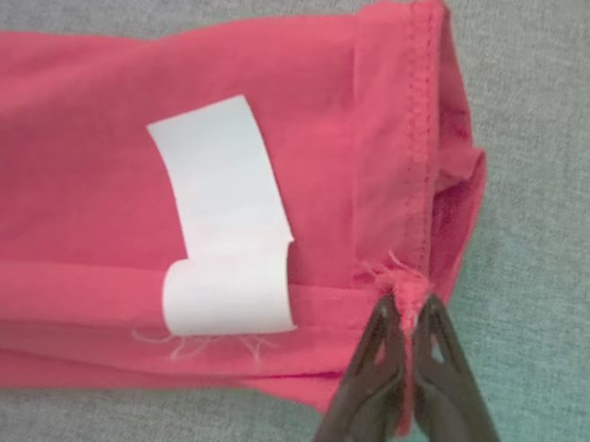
### The spot at pixel (189, 245): less than 0.2 m from camera? True or false?
true

### What's the distance to the spot at pixel (487, 103) from the camera position? Answer in m.
0.14 m

### Let me know the depth of the spot at pixel (201, 8). Answer in m.
0.17 m

### dist the spot at pixel (487, 103) to the spot at pixel (10, 217)? Answer in m.
0.15 m

### Checking: how far is the spot at pixel (201, 8) from the spot at pixel (218, 73)? Answer in m.
0.05 m

